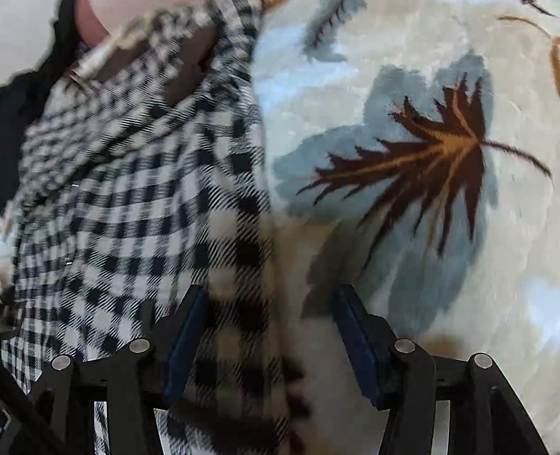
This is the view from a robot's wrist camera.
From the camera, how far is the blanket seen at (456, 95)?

12.8 cm

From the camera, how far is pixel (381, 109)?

14.9 cm

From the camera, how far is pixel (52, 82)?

42.2 cm

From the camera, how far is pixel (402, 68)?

15.2 cm

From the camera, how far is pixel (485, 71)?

11.9 cm

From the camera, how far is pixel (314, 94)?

17.2 cm

